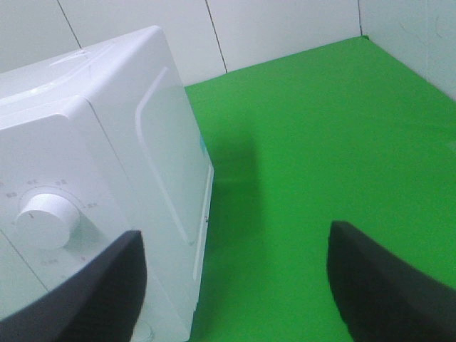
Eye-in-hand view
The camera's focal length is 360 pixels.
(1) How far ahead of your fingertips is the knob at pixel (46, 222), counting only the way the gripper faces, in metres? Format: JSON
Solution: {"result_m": 0.113}
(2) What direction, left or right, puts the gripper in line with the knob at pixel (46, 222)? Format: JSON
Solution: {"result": "left"}
